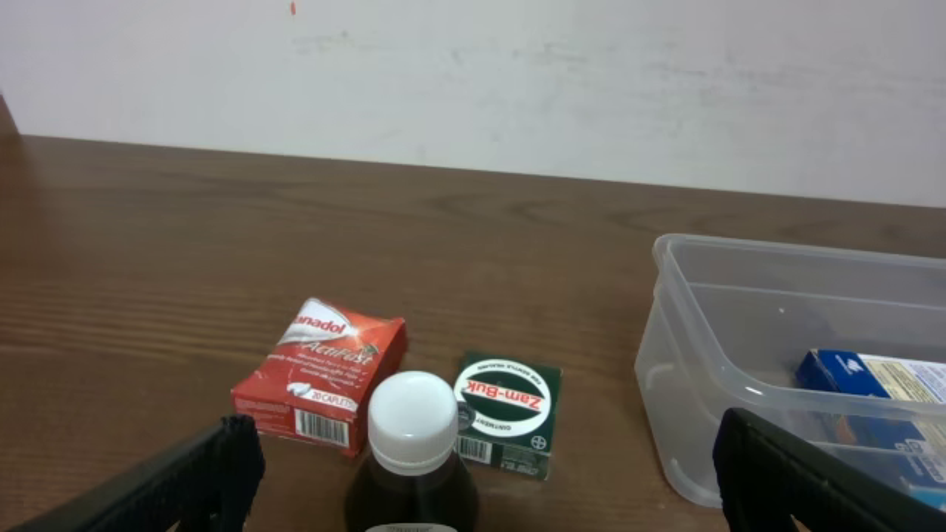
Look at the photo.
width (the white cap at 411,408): 2.9 centimeters
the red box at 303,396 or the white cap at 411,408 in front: the white cap
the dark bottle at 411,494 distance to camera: 16.5 centimeters
